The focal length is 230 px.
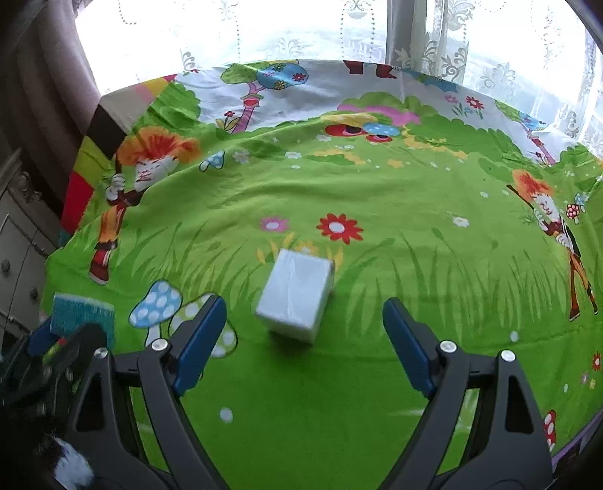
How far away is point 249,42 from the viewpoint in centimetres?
35.4

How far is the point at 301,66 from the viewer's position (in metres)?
0.370

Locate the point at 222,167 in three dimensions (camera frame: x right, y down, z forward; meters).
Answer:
(-0.095, -0.078, 0.250)

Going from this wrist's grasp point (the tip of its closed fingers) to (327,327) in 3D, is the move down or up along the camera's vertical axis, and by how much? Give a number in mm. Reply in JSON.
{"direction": "down", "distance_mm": 27}

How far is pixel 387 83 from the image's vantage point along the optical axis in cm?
35.5

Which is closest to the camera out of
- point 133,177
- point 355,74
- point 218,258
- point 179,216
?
point 218,258

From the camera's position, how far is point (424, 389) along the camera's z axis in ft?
0.193

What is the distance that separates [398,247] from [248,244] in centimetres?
12.7

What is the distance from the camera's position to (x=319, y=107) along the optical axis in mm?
358

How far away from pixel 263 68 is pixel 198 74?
0.133 meters

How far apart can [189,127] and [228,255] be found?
9.99 inches

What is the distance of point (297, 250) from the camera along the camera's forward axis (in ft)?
0.624

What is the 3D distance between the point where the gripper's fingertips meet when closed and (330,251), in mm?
66

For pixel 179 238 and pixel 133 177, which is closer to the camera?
pixel 179 238

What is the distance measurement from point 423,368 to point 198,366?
0.279 feet

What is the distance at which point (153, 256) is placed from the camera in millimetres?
192

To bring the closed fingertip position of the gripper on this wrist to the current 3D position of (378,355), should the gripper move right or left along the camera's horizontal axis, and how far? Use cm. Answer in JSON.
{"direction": "right", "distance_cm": 4.8}

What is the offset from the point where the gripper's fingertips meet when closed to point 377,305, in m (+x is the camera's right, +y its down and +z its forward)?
(0.051, 0.014, 0.028)

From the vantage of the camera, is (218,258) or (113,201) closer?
(218,258)

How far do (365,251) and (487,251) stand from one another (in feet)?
0.417

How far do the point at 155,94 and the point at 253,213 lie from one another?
0.276 m

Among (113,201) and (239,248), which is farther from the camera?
(113,201)

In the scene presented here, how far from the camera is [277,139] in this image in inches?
11.21

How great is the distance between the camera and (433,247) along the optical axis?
182mm

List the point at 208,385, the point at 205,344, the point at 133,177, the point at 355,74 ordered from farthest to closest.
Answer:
the point at 355,74 → the point at 133,177 → the point at 208,385 → the point at 205,344

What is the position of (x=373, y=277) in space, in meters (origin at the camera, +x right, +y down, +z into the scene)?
(0.052, 0.033, 0.170)

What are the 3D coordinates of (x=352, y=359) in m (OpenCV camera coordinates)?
(0.032, 0.082, 0.136)
